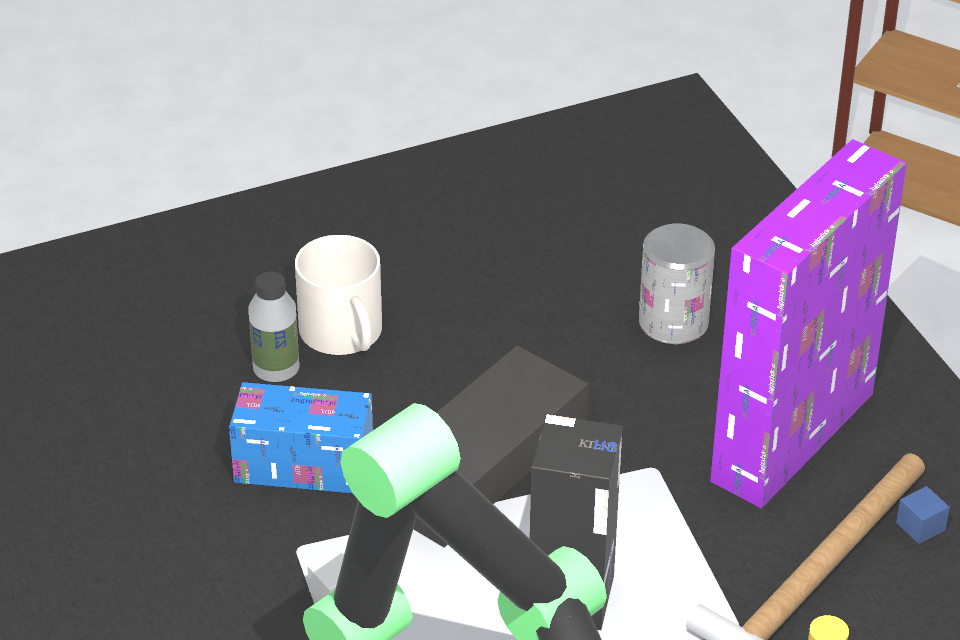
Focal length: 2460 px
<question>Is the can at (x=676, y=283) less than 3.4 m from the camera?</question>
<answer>yes</answer>
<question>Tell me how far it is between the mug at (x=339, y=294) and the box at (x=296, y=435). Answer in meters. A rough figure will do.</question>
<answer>0.2</answer>
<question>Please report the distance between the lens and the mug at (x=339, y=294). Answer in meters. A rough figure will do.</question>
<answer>2.5</answer>
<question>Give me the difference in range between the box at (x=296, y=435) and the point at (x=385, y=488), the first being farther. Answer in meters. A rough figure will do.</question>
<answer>0.5</answer>
